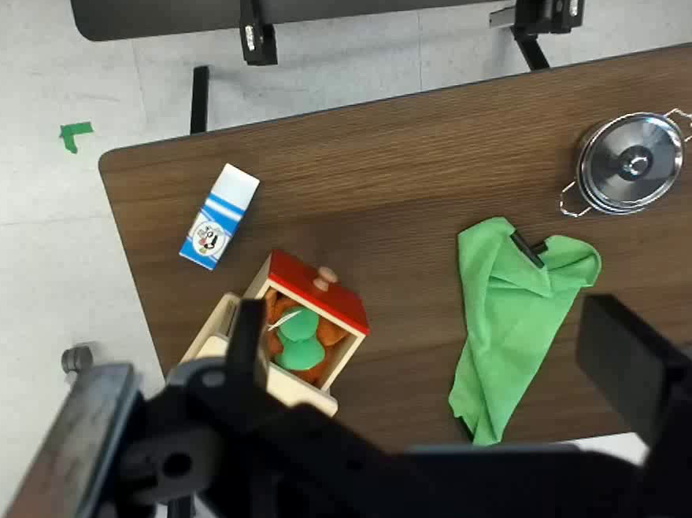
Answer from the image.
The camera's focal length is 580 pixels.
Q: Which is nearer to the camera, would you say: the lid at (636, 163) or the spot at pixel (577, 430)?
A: the lid at (636, 163)
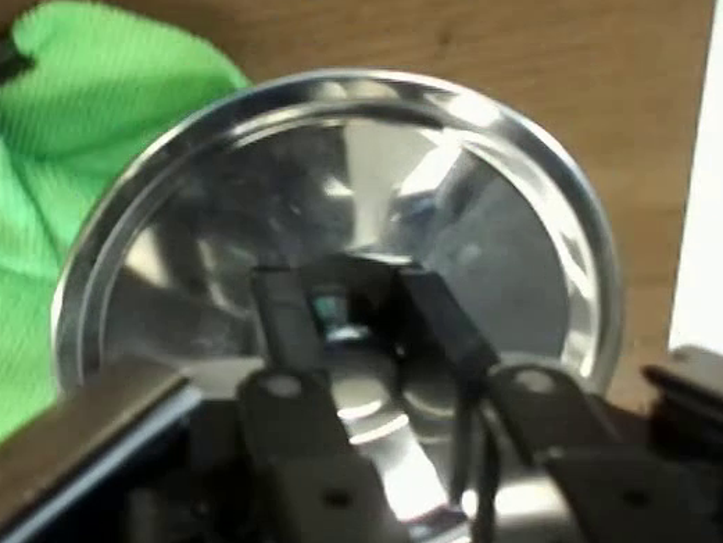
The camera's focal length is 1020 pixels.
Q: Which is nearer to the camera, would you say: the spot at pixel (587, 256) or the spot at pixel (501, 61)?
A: the spot at pixel (587, 256)
